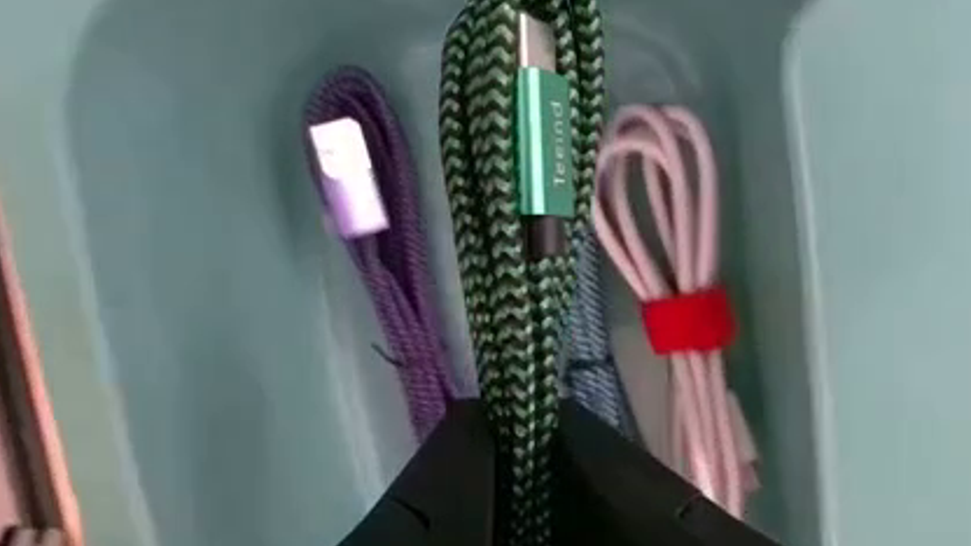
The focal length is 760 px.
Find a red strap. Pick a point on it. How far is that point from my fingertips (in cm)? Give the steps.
Where the fingertips would meet: at (533, 444), depth ≈ 10.9 cm
Red strap: at (689, 318), depth ≈ 18.3 cm
Forward = object depth - fingertip depth = 18.3 - 10.9 = 7.4 cm
Right of the fingertips ≈ 4.5 cm
Down from the fingertips ≈ -1.8 cm
Total distance = sqrt(forward^2 + right^2 + down^2) = sqrt(7.4^2 + 4.5^2 + (-1.8)^2) = 8.8 cm
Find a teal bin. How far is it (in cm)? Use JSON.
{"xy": [888, 437], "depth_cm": 20.0}
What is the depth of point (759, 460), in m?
0.205
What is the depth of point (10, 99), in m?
0.246
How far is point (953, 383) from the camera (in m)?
0.193
